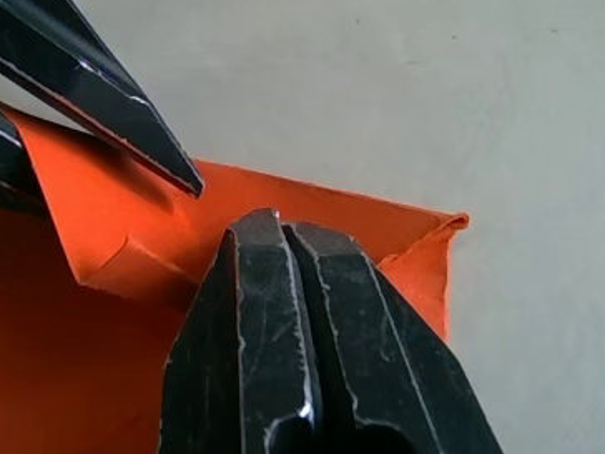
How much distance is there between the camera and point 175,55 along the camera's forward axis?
131mm

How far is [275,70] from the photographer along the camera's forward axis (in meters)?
0.135

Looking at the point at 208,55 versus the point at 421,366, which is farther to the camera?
the point at 208,55

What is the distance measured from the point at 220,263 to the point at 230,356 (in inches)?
0.75

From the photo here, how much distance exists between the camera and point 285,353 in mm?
65

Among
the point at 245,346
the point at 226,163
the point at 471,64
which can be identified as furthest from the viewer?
the point at 471,64

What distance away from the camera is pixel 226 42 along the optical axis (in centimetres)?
13.6

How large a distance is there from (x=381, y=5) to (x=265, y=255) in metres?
0.093

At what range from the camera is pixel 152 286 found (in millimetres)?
97

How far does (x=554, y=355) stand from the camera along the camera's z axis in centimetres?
11.3

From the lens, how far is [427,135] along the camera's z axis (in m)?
0.133

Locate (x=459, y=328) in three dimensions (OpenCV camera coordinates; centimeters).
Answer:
(2.6, 1.6, 11.3)

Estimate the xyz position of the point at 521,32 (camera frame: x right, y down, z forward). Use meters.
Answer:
(0.051, -0.046, 0.154)

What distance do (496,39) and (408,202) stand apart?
0.054 m

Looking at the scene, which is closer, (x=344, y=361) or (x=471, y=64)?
(x=344, y=361)

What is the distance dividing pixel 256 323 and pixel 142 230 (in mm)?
39

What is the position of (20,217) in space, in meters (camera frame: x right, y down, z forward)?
(-0.048, -0.002, 0.107)

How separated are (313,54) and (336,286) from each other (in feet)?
0.259

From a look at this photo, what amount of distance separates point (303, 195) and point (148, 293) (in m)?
0.034

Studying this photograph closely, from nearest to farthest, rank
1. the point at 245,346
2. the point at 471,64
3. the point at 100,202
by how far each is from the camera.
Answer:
the point at 245,346 < the point at 100,202 < the point at 471,64

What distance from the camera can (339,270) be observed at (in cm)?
7.7

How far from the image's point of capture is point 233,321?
0.068m

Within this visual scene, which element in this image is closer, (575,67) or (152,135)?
(152,135)
